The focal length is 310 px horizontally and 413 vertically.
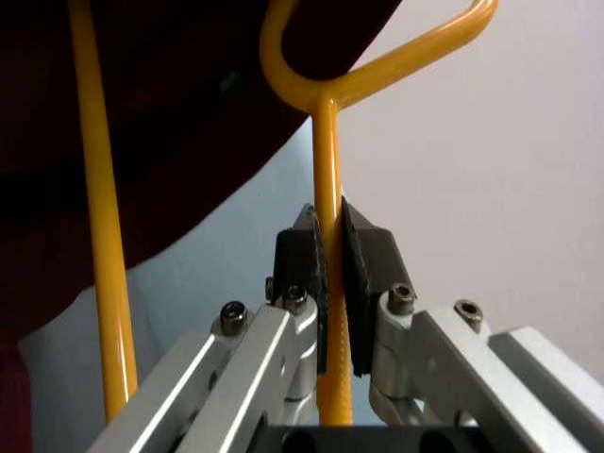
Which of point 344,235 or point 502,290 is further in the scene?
point 502,290

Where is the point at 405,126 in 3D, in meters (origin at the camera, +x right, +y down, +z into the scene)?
(0.221, -0.159, 0.632)

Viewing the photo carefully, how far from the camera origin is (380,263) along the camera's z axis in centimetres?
9.7

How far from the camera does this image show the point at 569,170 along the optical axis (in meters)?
0.580

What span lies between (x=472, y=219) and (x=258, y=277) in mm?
434

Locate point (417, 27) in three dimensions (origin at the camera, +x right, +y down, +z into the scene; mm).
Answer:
(246, -312, 628)

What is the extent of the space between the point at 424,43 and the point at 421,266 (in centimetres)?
54.0

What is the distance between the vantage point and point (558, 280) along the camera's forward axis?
585 millimetres

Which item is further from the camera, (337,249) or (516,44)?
(516,44)

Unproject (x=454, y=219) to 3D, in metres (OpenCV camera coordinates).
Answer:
(0.315, -0.015, 0.616)

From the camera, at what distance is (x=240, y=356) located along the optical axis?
0.068 meters

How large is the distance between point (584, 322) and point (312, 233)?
0.729 m

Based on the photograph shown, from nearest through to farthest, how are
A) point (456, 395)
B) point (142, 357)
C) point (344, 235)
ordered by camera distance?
point (456, 395)
point (344, 235)
point (142, 357)

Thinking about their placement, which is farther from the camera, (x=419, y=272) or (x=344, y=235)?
(x=419, y=272)

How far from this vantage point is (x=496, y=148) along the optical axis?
603 mm

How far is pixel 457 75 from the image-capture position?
61.5cm

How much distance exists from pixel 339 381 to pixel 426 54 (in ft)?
0.371

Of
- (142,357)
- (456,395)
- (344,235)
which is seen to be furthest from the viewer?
(142,357)

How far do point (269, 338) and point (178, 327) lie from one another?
19.81 inches

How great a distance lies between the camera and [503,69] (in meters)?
0.600

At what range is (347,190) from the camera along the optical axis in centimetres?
64.7

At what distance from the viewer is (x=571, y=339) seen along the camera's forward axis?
58.1 centimetres

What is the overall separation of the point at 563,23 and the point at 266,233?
25.32 inches
